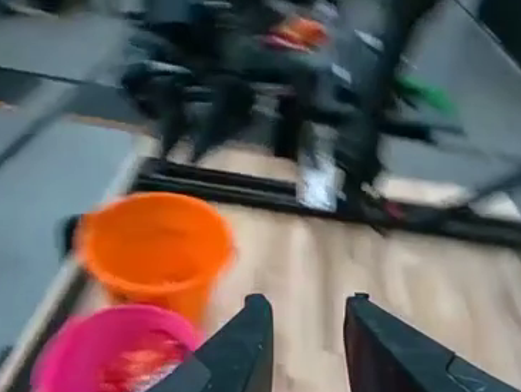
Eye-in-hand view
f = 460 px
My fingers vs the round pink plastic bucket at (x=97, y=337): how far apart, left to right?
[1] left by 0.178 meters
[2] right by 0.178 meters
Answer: 1
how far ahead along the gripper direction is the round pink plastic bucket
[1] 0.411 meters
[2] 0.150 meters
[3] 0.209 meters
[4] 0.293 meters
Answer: 4
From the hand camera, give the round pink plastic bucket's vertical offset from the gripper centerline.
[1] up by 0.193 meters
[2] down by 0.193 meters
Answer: 2
